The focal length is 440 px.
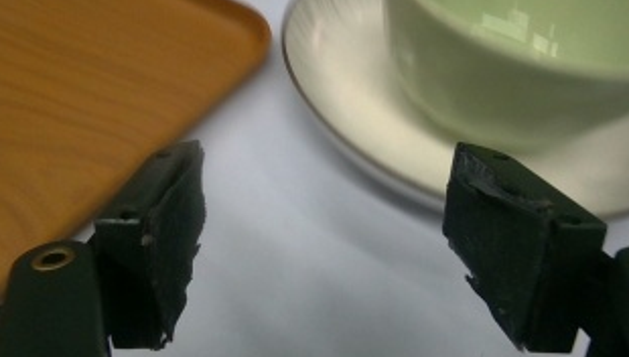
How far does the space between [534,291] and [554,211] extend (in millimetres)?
13

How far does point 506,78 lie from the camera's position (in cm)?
14.5

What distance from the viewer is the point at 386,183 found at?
17.7 centimetres

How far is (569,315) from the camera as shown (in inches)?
2.92

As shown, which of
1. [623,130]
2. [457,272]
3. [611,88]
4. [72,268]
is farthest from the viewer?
[623,130]

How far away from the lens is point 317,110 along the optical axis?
18.1cm

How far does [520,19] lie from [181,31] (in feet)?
0.580

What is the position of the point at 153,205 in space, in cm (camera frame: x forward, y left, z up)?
(7.0, 2.6, -0.4)

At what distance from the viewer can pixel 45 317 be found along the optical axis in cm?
5.4

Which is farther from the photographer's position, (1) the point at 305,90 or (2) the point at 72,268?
(1) the point at 305,90

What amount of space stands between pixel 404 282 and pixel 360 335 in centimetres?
2.7

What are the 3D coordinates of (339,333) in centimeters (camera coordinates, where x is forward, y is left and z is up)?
(15.5, -0.8, -5.3)

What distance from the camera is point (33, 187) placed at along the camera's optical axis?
167mm

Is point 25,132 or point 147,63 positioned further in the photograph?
point 147,63

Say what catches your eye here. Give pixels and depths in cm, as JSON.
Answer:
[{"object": "bowl", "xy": [542, 23], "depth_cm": 22.0}]

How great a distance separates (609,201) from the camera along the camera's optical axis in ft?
0.579

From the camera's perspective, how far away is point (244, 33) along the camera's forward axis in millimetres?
238

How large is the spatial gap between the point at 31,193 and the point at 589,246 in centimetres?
18.0
